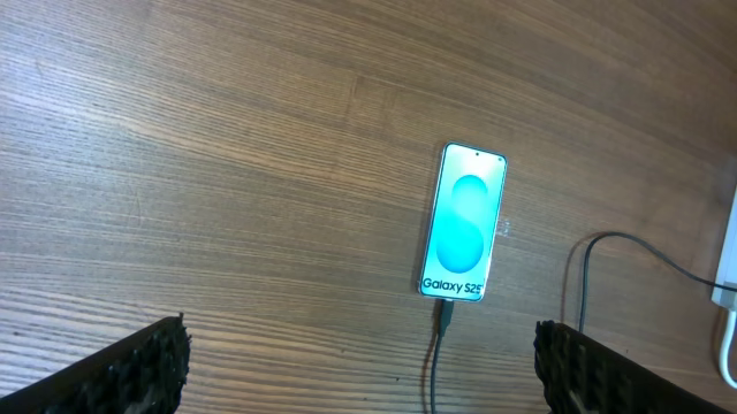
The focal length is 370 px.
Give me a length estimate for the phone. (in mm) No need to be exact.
146

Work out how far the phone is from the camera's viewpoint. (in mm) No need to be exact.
356

